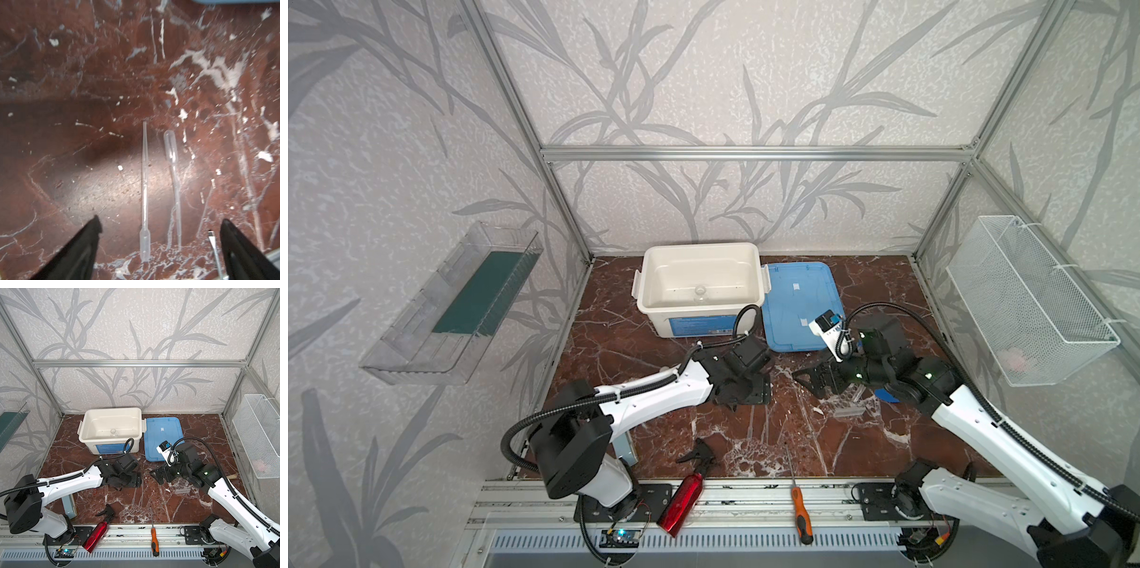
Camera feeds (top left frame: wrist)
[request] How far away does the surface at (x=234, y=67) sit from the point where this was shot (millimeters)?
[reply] 164 millimeters
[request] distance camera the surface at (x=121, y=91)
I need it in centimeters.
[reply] 15 centimeters
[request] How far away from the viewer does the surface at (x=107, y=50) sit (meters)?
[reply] 0.14 meters
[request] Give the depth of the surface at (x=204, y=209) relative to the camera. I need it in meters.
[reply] 0.19 meters
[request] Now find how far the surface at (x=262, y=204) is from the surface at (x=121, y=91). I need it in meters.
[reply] 0.24 meters
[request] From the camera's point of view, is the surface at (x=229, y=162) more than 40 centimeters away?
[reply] nope
